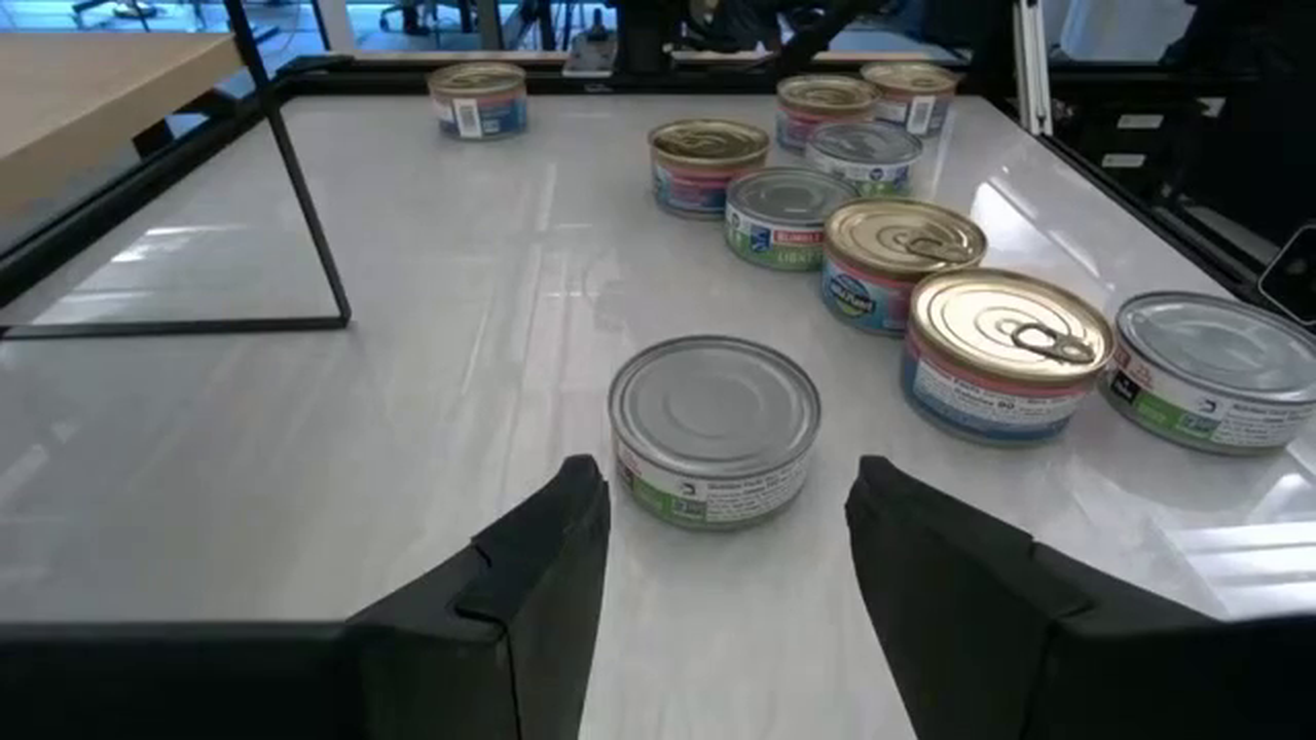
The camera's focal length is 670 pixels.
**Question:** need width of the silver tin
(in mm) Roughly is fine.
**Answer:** about 91 millimetres

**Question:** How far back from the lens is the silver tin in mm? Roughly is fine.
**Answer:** about 295 millimetres

